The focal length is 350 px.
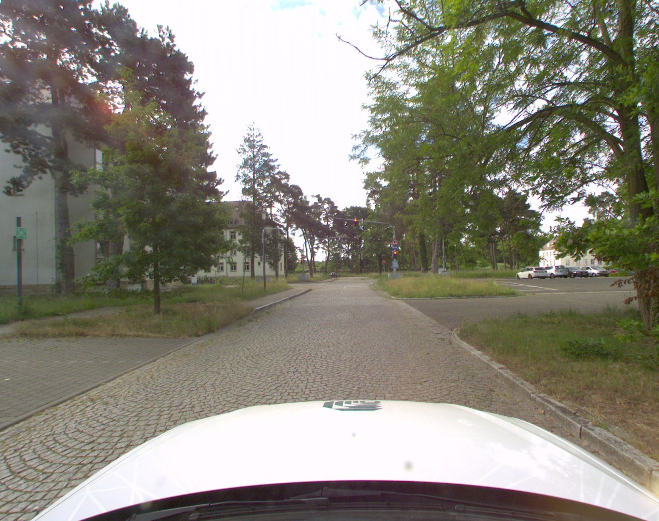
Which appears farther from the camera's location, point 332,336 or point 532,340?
point 332,336

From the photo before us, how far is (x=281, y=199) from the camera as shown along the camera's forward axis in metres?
62.6

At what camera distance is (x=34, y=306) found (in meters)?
13.9

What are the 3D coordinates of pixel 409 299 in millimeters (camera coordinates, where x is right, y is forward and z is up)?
(4409, 18767, -2076)

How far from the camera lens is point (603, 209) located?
4.34 metres

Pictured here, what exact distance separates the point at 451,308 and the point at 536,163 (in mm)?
9127

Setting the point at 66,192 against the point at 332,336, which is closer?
the point at 332,336

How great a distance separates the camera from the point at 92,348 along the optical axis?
8.01 m

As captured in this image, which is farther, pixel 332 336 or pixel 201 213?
pixel 201 213

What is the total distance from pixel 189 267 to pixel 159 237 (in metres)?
1.62

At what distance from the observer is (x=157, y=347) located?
26.9 feet

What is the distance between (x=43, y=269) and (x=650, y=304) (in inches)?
1147

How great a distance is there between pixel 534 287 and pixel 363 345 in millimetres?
20276

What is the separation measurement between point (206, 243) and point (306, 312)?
13.8ft

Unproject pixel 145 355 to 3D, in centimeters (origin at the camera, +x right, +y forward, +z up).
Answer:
(-374, 737, -193)

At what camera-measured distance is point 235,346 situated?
307 inches

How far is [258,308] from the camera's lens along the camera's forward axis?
1439 cm

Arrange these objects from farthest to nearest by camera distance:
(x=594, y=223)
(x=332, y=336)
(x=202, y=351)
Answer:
1. (x=332, y=336)
2. (x=202, y=351)
3. (x=594, y=223)

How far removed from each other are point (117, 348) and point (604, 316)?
1101 cm

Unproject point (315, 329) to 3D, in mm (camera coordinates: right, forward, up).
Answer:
(-341, 9206, -1783)

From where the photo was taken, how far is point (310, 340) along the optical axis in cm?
775

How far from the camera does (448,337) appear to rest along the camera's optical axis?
8059 millimetres

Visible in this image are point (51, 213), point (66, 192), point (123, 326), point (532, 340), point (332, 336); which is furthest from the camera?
point (51, 213)
